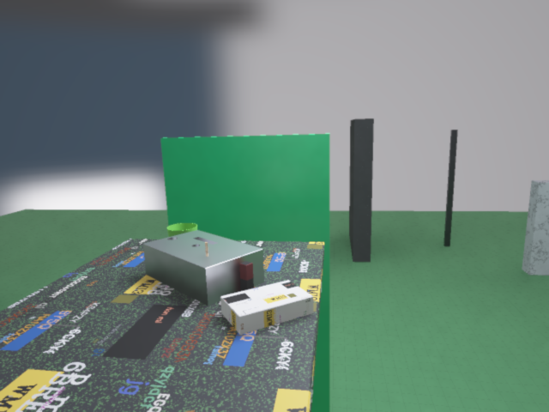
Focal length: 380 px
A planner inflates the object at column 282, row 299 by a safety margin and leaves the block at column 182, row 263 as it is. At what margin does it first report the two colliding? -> around 3.6 centimeters
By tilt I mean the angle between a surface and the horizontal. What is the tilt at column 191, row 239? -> around 1 degree
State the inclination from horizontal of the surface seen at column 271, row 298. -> around 0 degrees
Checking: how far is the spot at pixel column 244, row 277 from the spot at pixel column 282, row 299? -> around 10.4 centimeters
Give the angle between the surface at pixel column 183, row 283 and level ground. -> around 90 degrees
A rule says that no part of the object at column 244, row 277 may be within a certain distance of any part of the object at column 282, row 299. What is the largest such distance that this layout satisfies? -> around 3.7 centimeters
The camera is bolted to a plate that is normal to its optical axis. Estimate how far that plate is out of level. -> around 78 degrees
